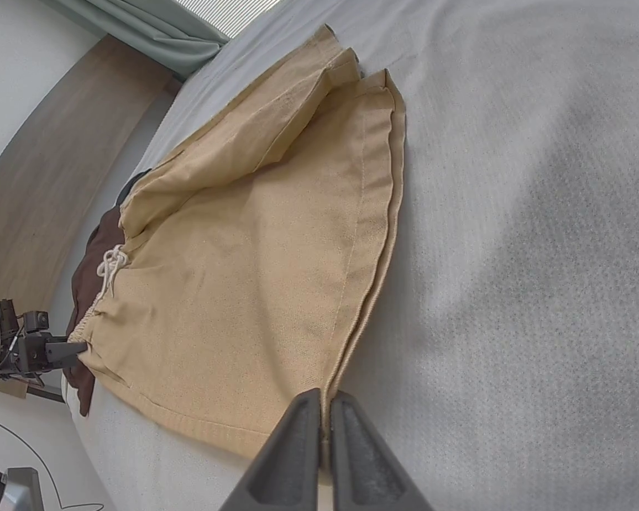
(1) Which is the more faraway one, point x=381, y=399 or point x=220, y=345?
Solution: Point x=220, y=345.
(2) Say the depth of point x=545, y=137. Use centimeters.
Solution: 10.1 cm.
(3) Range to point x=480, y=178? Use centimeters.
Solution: 11.9 cm.
